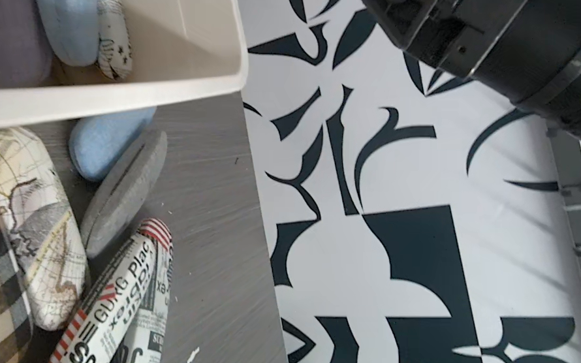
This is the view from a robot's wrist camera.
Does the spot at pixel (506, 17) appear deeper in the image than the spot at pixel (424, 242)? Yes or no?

No.

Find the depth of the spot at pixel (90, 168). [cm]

38.1 cm.

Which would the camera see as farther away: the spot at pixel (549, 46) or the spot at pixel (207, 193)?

The spot at pixel (207, 193).

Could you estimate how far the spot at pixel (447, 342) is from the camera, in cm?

82.7 cm.

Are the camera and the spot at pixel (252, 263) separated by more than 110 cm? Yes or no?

No.

